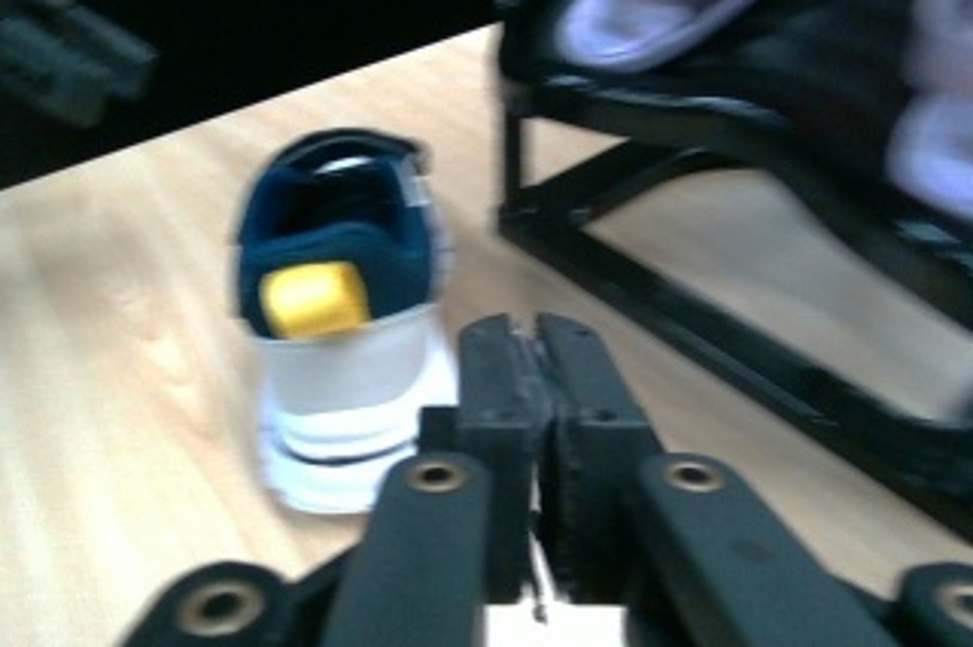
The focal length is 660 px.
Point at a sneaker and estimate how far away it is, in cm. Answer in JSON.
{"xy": [345, 250], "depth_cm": 19.9}
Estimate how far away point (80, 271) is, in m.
0.371
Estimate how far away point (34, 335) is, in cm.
33.3
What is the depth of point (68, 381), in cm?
30.8
